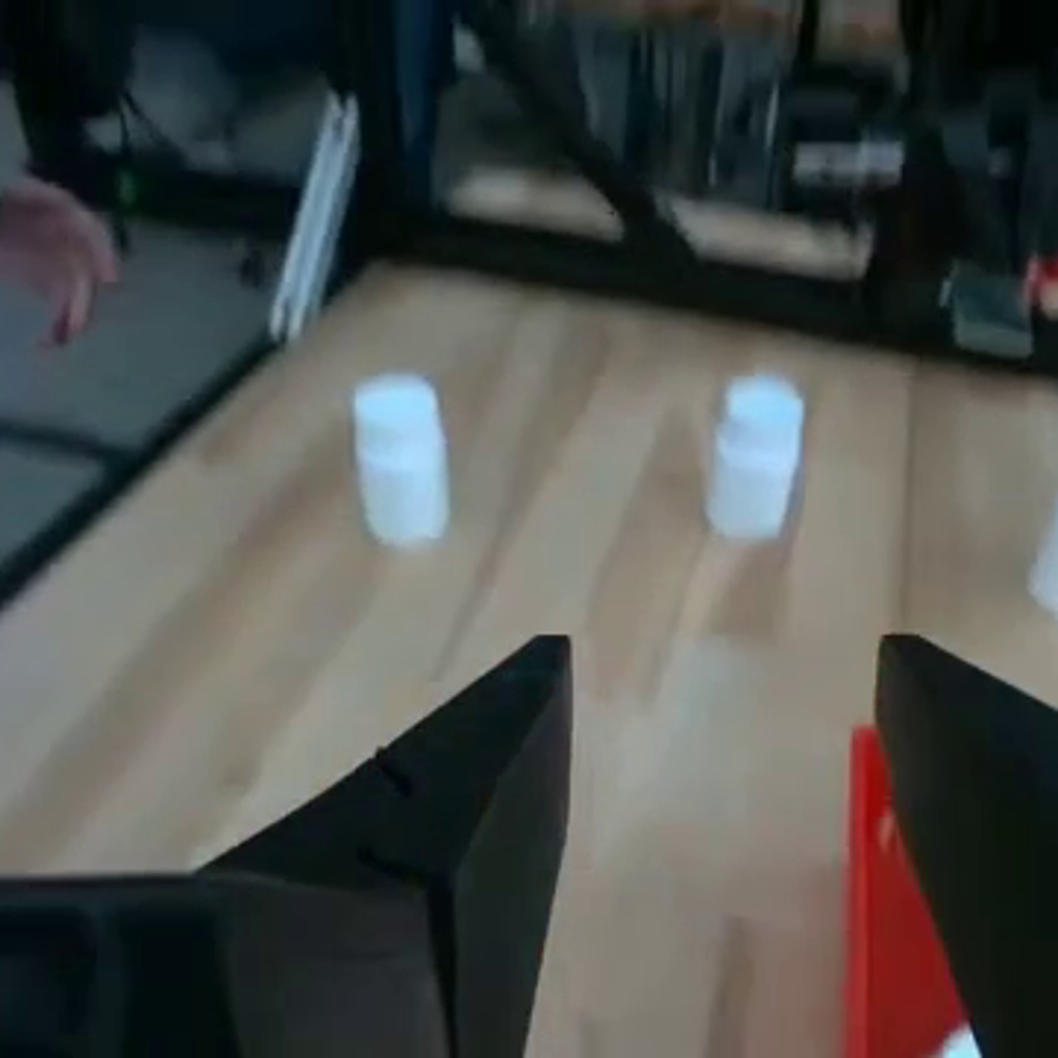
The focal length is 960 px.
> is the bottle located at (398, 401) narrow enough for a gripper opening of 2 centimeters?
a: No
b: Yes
a
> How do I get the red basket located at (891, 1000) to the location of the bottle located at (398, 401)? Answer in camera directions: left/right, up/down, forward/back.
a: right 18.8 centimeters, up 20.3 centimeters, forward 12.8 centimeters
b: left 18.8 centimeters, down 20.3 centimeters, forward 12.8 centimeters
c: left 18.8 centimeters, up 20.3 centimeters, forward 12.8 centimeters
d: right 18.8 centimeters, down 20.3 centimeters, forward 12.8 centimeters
c
